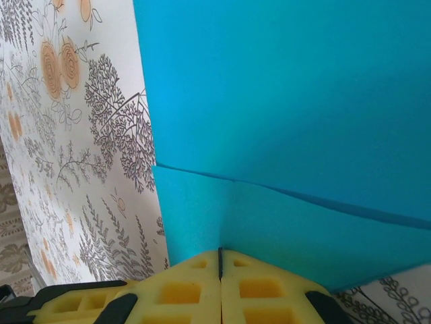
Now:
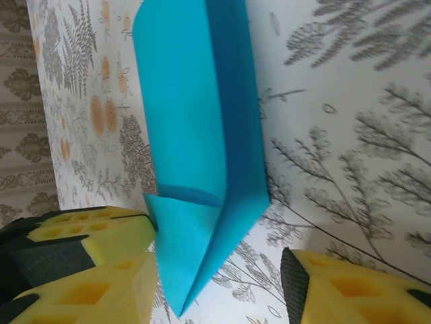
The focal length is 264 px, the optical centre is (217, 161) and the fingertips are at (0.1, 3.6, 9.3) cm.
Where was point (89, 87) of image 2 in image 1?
[37, 29]
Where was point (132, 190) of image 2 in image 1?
[107, 170]
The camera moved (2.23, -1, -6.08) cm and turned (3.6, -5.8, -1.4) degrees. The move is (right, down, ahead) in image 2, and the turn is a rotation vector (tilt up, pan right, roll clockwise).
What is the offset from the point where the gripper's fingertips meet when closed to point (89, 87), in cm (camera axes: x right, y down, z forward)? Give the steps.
Same point in image 1: (37, 29)
Lens distortion: small
With the camera's turn undone = (37, 29) rotated by (-3.6, 5.8, 1.4) degrees = (81, 52)
Parallax in y = 52 - 87 = -35 px
Pixels from centre = 52 - 161 = -109 px
Depth = (focal length · move down - pixels from centre · move ahead) / parallax = (264 · (-1) - (-109) · (-6.08)) / (-35) = (-264 - 662.72) / (-35) = -926.72 / (-35) = 26.5 cm
Right of the camera ≈ -13.0 cm
Down from the camera ≈ -7.5 cm
From the fingertips = (right, down, depth) - fingertips = (-13.0, -7.5, 26.5) - (0.1, 3.6, 9.3) = (-13.1, -11.1, 17.2) cm
Between the fingers? no
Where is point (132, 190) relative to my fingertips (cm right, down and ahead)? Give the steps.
Same point in image 1: (107, 170)
Lens distortion: small
With the camera's turn undone = (107, 170) rotated by (-3.6, 5.8, 1.4) degrees = (136, 184)
Parallax in y = 184 - 190 = -6 px, too small to triangulate
Depth by eye ≈ 21.7 cm
Right of the camera = (x - centre x) · depth / focal length = (132 - 217) · 21.7 / 264 = -7.0 cm
Down from the camera = (y - centre y) · depth / focal length = (190 - 161) · 21.7 / 264 = 2.4 cm
From the fingertips = (right, down, depth) - fingertips = (-7.0, 2.4, 21.7) - (0.1, 3.6, 9.3) = (-7.1, -1.2, 12.4) cm
Between the fingers? no
